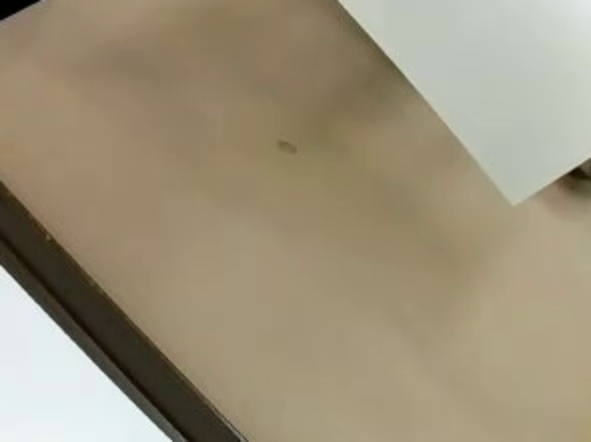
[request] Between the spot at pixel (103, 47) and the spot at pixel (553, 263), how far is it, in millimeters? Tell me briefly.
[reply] The distance from the spot at pixel (553, 263) to the spot at pixel (103, 47) is 432 millimeters.
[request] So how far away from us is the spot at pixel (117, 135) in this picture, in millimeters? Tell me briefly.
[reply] In this image, the depth of the spot at pixel (117, 135) is roughly 532 millimeters.
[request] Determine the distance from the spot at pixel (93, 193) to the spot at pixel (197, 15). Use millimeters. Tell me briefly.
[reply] From the spot at pixel (93, 193) to the spot at pixel (197, 15) it is 218 millimeters.
